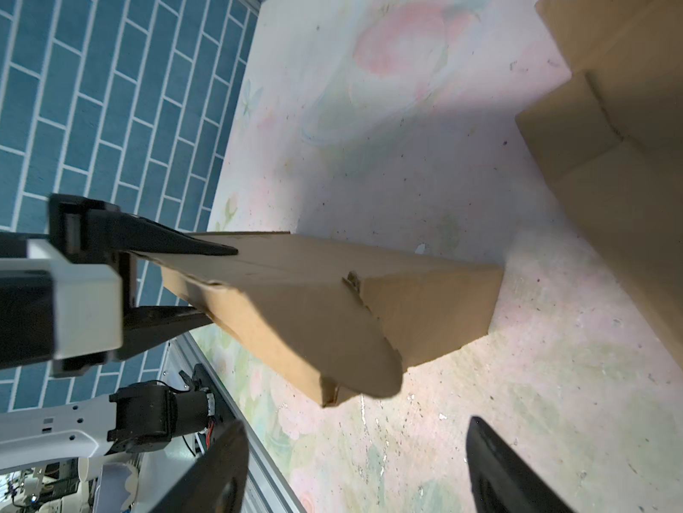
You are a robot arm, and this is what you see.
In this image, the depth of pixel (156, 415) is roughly 429 mm.
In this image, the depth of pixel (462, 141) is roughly 263 mm.
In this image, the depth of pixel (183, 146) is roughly 685 mm.
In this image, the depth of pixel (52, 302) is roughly 111 mm.
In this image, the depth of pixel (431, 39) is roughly 310 mm.
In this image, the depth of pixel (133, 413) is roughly 414 mm.
